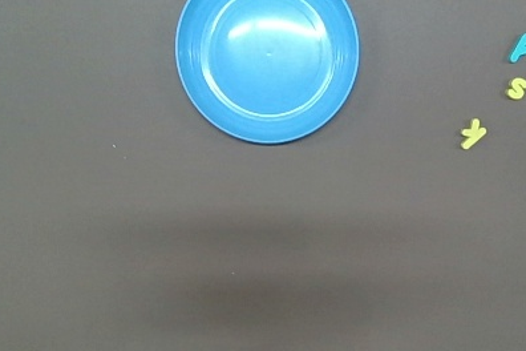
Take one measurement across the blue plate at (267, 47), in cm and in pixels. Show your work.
Physical size ≈ 19.7 cm
Edge pixels: (175, 49), (357, 49)
Size in pixels = 357 - 175 = 182 px
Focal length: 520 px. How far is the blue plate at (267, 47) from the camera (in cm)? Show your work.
Depth = focal length × physical size / size in pixels = 520 × 19.7 / 182 = 56.3 cm
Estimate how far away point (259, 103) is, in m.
0.583
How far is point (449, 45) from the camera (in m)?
0.587
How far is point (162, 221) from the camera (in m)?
0.609
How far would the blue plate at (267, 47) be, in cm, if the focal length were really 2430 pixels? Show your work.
Depth = focal length × physical size / size in pixels = 2430 × 19.7 / 182 = 263.0 cm
